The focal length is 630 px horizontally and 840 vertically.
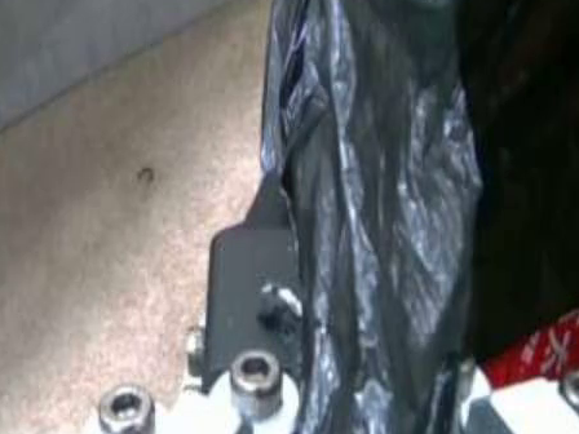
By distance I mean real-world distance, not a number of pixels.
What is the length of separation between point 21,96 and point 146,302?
229 mm

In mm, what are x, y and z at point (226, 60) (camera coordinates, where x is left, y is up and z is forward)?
(67, 123, 655)

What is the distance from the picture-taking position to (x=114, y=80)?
0.651 m

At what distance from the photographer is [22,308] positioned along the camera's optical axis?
51.9 centimetres

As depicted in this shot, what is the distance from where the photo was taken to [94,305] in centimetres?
51.6

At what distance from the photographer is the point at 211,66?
2.143 feet

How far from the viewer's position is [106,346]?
495 mm

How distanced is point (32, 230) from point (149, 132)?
13.4 centimetres

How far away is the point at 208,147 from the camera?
1.954 feet

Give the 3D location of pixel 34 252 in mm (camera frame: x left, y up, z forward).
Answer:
(232, -24, 548)

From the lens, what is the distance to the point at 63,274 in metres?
0.534

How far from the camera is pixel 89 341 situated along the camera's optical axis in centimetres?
49.9
